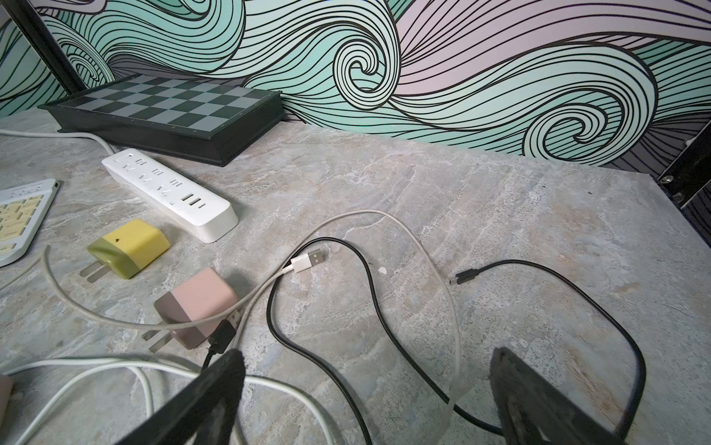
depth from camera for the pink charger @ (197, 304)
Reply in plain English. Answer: The camera sees the pink charger @ (197, 304) at a depth of 18.9 cm.
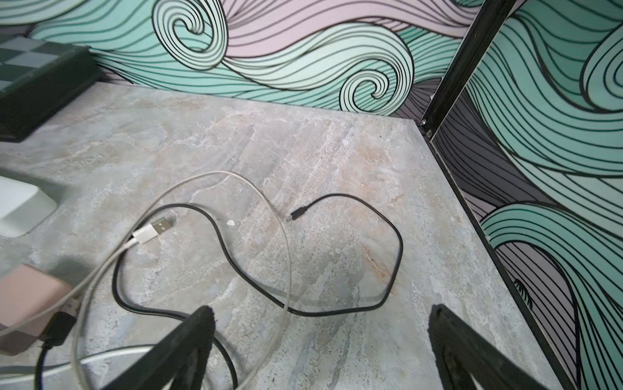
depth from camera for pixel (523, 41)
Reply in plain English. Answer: The camera sees pixel (523, 41) at a depth of 29.1 cm.
